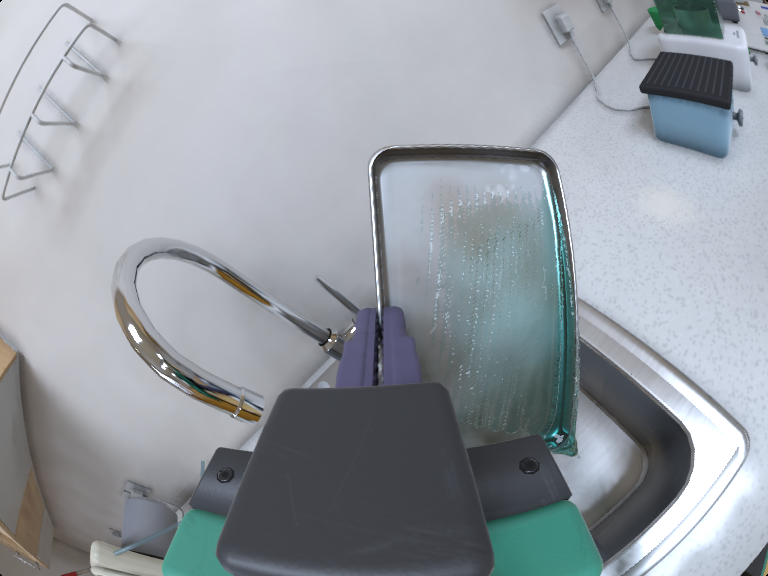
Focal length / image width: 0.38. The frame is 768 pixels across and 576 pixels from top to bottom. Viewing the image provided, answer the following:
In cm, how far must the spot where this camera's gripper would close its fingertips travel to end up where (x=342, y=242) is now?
28.7

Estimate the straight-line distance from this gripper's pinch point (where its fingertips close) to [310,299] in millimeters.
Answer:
312

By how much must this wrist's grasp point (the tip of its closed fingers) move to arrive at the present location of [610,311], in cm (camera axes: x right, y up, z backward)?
(24.3, -0.6, -7.3)

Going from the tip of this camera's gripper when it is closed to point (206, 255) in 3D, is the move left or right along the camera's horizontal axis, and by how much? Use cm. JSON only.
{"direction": "left", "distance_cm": 20.3}

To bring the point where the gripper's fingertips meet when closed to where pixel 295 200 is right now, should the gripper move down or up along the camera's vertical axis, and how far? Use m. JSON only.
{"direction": "up", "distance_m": 0.141}

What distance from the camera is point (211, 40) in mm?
227

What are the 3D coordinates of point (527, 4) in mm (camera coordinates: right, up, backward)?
(282, 558, -317)

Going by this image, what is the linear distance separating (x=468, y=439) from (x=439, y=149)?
18.9 centimetres

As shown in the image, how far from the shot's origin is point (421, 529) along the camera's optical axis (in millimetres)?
23

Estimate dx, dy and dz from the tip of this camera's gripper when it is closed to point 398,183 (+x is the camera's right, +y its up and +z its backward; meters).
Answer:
(0.011, 0.085, -0.006)

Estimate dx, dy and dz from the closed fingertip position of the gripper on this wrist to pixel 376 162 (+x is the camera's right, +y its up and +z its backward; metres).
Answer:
(-0.003, 0.098, -0.002)

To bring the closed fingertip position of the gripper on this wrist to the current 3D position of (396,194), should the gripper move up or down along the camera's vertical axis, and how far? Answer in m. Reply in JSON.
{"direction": "up", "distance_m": 0.077}

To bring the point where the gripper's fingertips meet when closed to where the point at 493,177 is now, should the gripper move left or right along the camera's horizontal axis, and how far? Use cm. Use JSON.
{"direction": "right", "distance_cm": 7.5}

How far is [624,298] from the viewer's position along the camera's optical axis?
0.23m

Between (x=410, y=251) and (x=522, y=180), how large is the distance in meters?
0.09

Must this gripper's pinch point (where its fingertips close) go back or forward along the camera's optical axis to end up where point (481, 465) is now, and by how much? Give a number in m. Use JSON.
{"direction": "back", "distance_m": 0.117}

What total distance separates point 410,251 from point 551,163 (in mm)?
118

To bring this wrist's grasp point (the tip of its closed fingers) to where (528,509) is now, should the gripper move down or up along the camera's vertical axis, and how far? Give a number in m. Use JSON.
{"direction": "down", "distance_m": 0.023}

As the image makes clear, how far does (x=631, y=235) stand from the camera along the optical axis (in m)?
0.26

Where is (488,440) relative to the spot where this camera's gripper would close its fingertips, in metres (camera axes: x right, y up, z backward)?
(0.073, -0.085, -0.001)
